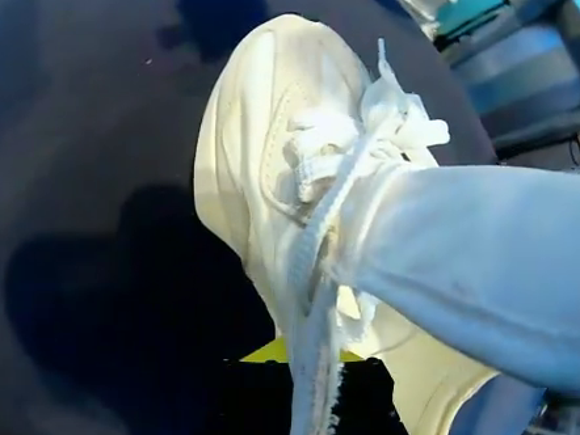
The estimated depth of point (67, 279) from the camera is 6.0 inches.
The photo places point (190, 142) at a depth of 7.8 inches.
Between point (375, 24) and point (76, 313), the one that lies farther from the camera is point (375, 24).
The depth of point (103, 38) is 7.0 inches.
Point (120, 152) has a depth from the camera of 7.0 inches.
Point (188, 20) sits 8.2 inches from the camera.
